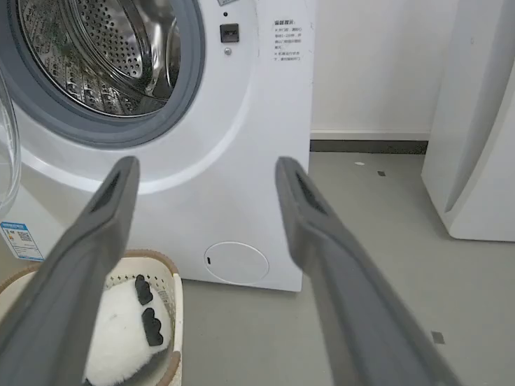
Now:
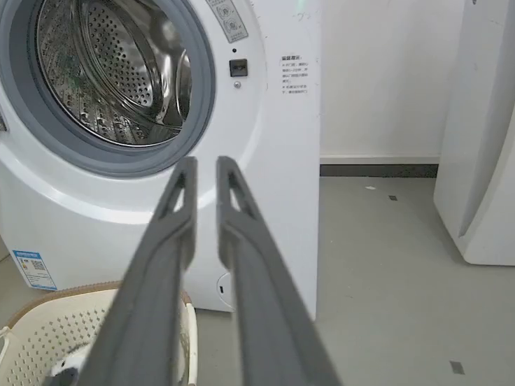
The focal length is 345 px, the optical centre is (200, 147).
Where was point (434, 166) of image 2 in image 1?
[424, 142]
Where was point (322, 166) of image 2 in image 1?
[312, 140]
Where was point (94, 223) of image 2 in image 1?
[80, 194]
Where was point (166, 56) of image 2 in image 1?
[156, 25]
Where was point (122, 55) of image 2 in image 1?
[111, 23]
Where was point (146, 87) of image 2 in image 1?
[136, 58]
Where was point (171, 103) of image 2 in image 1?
[161, 75]
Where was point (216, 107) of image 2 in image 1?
[206, 74]
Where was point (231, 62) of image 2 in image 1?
[222, 27]
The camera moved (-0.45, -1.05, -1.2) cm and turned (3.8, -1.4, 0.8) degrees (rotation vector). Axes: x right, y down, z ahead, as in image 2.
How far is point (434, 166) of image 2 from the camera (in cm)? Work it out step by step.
Same point in image 1: (424, 142)
Lens distortion: small
With the camera's turn undone = (424, 142) rotated by (-3.8, 1.4, -0.8) degrees = (436, 162)
Disparity in y = 162 − 166 = -4 px, too small to triangulate
Depth ≈ 93.1 cm
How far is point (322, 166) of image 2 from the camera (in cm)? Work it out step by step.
Same point in image 1: (312, 140)
Lens distortion: small
With the camera's turn undone = (312, 140) rotated by (-3.8, 1.4, -0.8) degrees = (322, 161)
Disparity in y = 161 − 166 = -5 px, too small to triangulate
Depth ≈ 102.0 cm
